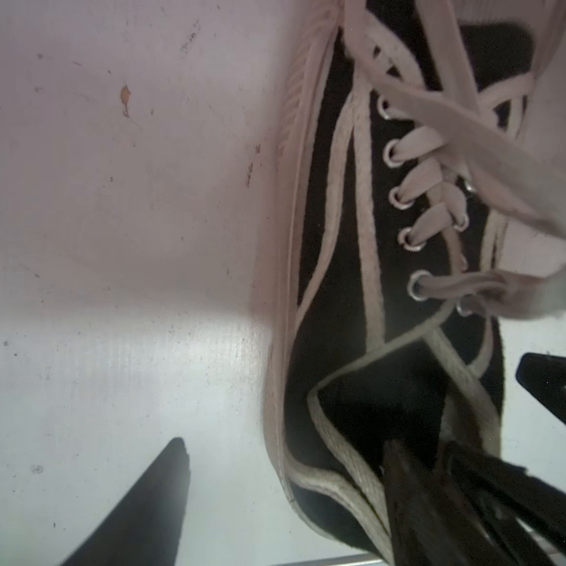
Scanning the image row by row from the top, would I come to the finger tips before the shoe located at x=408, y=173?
no

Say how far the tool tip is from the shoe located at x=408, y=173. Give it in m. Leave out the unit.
0.097

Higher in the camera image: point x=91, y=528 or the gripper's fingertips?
the gripper's fingertips

